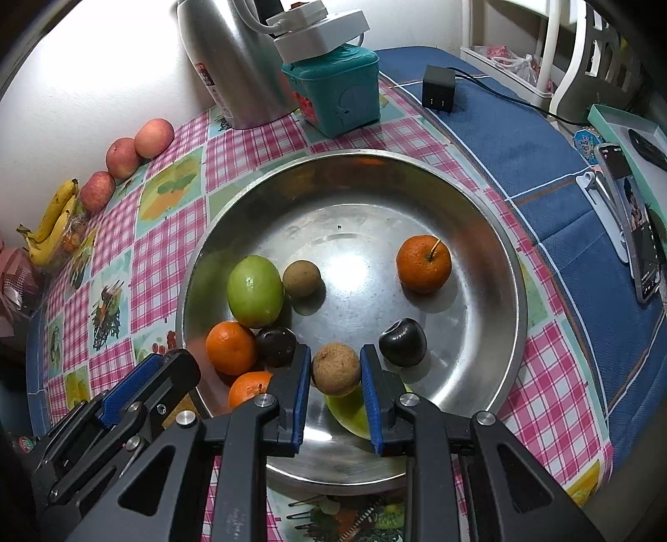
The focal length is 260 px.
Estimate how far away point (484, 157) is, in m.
0.19
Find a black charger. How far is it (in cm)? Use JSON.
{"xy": [438, 83], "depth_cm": 19.2}
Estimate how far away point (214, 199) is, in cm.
23.4
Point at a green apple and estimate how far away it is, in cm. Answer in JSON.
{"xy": [255, 294], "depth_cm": 14.9}
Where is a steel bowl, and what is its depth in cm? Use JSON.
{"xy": [344, 211], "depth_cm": 19.5}
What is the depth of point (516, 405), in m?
0.12
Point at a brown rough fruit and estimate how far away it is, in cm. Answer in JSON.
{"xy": [337, 367], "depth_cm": 10.7}
